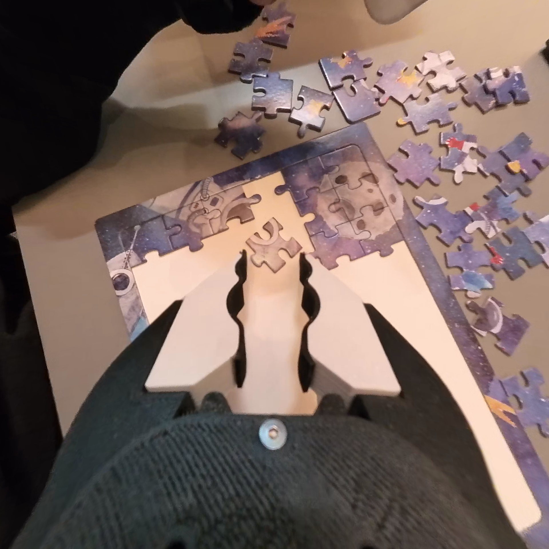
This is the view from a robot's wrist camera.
- Of pixel 490,33 and pixel 393,277, which is a longer way from the camera? Return JSON.
- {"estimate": "pixel 490,33"}
- I want to know how far pixel 490,33 is from pixel 154,127. Answer in cm. Return JSON.
- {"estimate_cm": 28.5}
- What's the distance from my viewpoint to pixel 154,127? Answer in cm. Return JSON.
- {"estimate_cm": 17.7}
- Which is further off, pixel 42,289 or pixel 327,359? Return JSON.
- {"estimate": "pixel 42,289"}
- distance from camera to pixel 488,194? Answer in cm. Return JSON.
- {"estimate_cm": 17.1}
